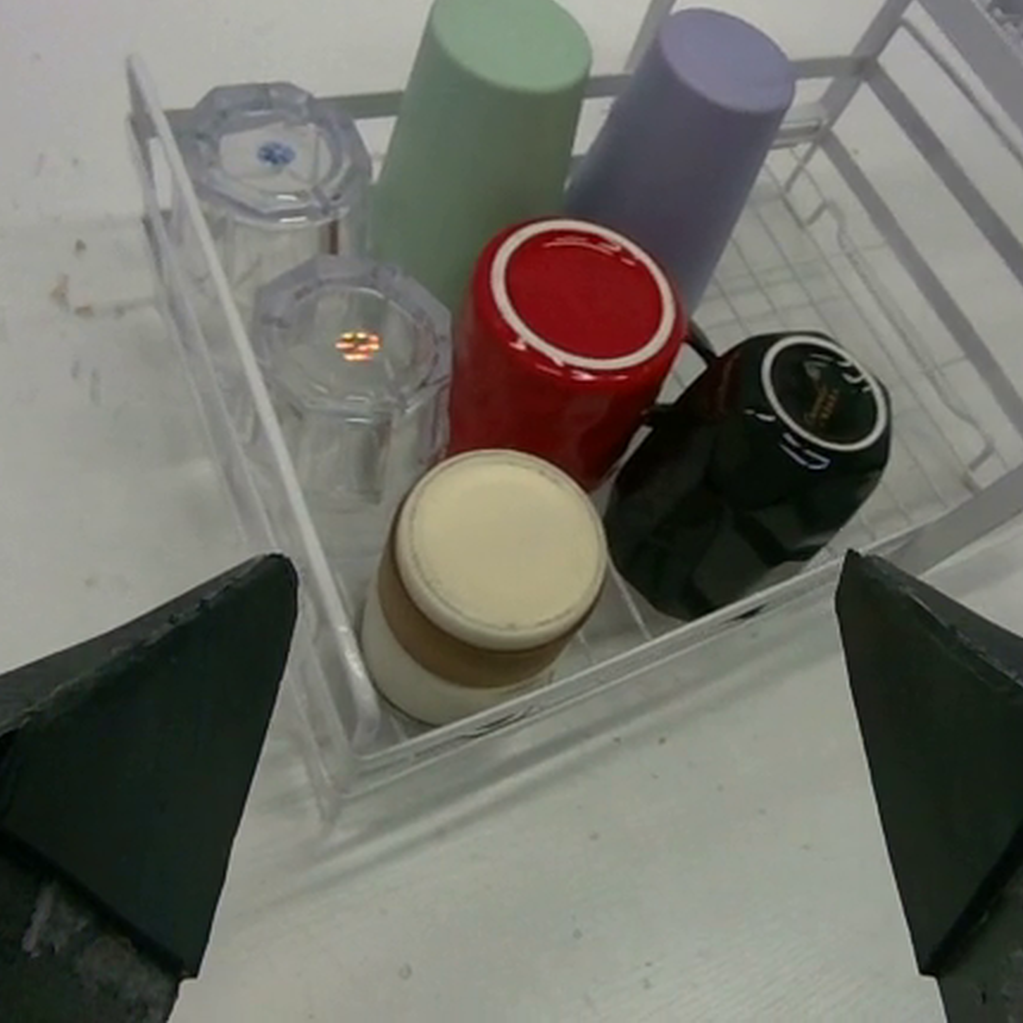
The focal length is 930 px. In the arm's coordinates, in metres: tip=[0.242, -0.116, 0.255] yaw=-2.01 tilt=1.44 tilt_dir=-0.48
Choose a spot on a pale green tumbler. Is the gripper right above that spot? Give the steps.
Pale green tumbler: pixel (479, 155)
Spot straight below the gripper: (372, 876)
Gap right in the picture ≈ -0.009 m, after correcting for the viewing angle (in raw pixels, the point is right of the landing spot)
Gap up in the picture ≈ 0.219 m
Picture right, in the arm's axes = (cos(yaw), sin(yaw)) = (cos(-2.01), sin(-2.01)) = (-0.425, -0.905)
Picture up, in the arm's axes = (-sin(yaw), cos(yaw)) = (0.905, -0.425)
Move = gap right × picture right + gap up × picture up = -0.009 × (-0.425, -0.905) + 0.219 × (0.905, -0.425) = (0.202, -0.085) m
Target = tip + move = (0.242, -0.116) + (0.202, -0.085) = (0.444, -0.201) m
Distance to move = √(0.202² + (-0.085)²) = 0.219 m
Lined up (within 0.02 m)? 0.219 ≥ 0.02, so no
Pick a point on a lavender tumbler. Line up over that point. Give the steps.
Lavender tumbler: pixel (669, 172)
Spot straight below the gripper: (372, 876)
Gap right in the picture ≈ 0.069 m
Gap up in the picture ≈ 0.247 m
Picture right, in the arm's axes = (cos(yaw), sin(yaw)) = (cos(-2.01), sin(-2.01)) = (-0.425, -0.905)
Picture up, in the arm's axes = (-sin(yaw), cos(yaw)) = (0.905, -0.425)
Move = gap right × picture right + gap up × picture up = 0.069 × (-0.425, -0.905) + 0.247 × (0.905, -0.425) = (0.194, -0.167) m
Target = tip + move = (0.242, -0.116) + (0.194, -0.167) = (0.436, -0.283) m
Distance to move = √(0.194² + (-0.167)²) = 0.256 m
Lined up before the move (within 0.02 m)? 0.256 ≥ 0.02, so no
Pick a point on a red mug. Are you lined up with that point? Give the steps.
Red mug: pixel (569, 327)
Spot straight below the gripper: (372, 876)
Gap right in the picture ≈ 0.030 m
Gap up in the picture ≈ 0.159 m
Picture right, in the arm's axes = (cos(yaw), sin(yaw)) = (cos(-2.01), sin(-2.01)) = (-0.425, -0.905)
Picture up, in the arm's axes = (-sin(yaw), cos(yaw)) = (0.905, -0.425)
Move = gap right × picture right + gap up × picture up = 0.030 × (-0.425, -0.905) + 0.159 × (0.905, -0.425) = (0.131, -0.095) m
Target = tip + move = (0.242, -0.116) + (0.131, -0.095) = (0.373, -0.211) m
Distance to move = √(0.131² + (-0.095)²) = 0.162 m
Lined up (within 0.02 m)? 0.162 ≥ 0.02, so no
